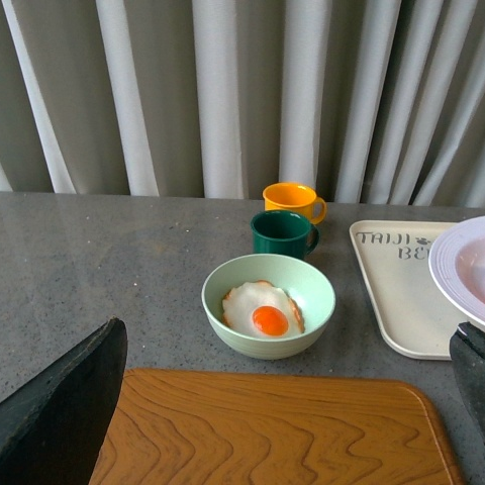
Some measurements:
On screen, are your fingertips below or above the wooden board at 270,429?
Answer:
above
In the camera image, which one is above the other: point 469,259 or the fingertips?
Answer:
point 469,259
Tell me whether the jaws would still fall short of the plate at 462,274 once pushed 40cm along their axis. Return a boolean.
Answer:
false
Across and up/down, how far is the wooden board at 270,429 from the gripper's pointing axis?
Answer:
0.8cm to the right and 21.0cm down
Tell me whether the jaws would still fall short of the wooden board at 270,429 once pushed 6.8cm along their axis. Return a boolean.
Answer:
true
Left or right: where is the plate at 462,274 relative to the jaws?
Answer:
right
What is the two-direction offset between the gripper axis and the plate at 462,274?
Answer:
24.4cm to the right and 19.5cm down
